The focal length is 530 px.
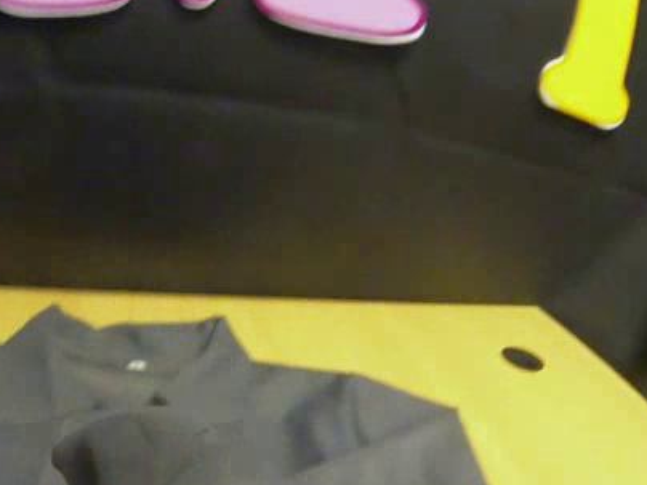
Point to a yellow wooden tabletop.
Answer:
(610, 474)

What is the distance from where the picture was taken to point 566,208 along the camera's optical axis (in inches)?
24.20

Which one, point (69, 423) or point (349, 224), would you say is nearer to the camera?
point (69, 423)

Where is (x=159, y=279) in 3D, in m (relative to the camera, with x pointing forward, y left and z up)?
(0.515, 0.171, -0.043)

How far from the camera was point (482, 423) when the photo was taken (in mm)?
398

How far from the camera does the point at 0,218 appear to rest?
0.423 meters

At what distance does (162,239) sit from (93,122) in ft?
0.495

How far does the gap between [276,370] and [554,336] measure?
0.373 metres

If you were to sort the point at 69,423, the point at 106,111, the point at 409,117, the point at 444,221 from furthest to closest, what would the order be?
the point at 444,221 → the point at 409,117 → the point at 106,111 → the point at 69,423

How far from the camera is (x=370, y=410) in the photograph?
0.380 m

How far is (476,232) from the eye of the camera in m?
0.594

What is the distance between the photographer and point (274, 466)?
0.309m

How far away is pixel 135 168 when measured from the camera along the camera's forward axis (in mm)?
437

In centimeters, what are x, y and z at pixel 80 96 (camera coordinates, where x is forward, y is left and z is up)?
(38.2, 19.2, 14.5)

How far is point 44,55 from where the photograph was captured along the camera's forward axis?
351 mm

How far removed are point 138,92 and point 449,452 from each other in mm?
400

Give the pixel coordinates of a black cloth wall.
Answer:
[128, 170]

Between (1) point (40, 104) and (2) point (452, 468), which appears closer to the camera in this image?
(2) point (452, 468)

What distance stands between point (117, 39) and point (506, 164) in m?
0.416
